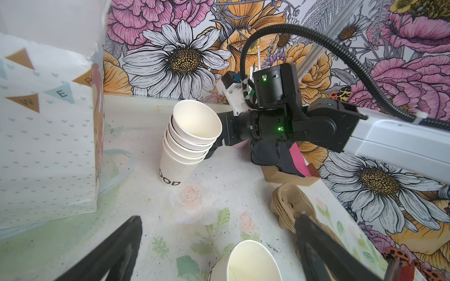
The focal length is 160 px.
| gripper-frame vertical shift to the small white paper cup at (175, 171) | 10.8 centimeters down |
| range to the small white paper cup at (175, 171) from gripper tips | 23.0 centimeters |
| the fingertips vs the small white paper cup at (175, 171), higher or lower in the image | lower |
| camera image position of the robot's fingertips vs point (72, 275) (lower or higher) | higher |
